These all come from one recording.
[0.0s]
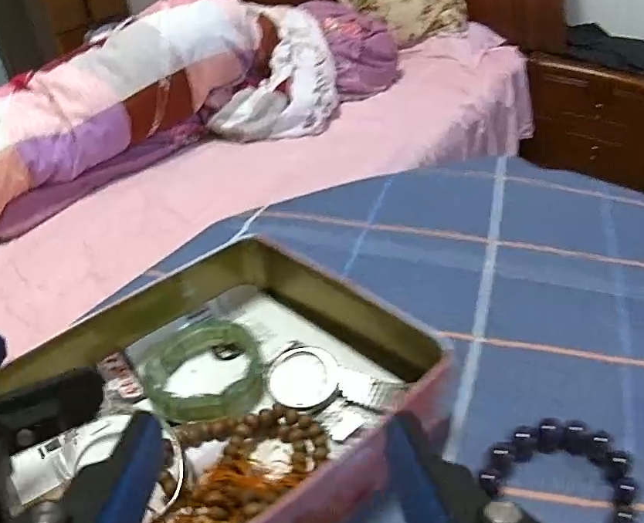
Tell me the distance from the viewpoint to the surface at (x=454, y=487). 8.5 cm
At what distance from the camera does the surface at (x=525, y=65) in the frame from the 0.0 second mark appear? 141.1 cm
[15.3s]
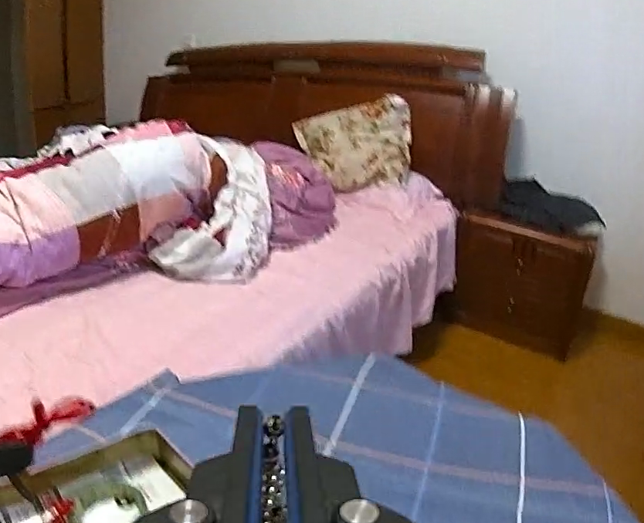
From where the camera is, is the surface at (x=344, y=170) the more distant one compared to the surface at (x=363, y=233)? yes
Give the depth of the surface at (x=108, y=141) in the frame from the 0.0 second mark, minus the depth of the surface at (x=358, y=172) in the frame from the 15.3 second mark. -87.1 cm
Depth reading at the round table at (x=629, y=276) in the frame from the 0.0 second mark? 27.0 cm
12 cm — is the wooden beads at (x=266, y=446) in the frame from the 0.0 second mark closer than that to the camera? no
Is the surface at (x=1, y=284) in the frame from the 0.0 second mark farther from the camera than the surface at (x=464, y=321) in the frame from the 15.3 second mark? no
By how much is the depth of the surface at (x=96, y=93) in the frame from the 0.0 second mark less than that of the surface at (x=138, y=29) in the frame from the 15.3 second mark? 186.8 cm
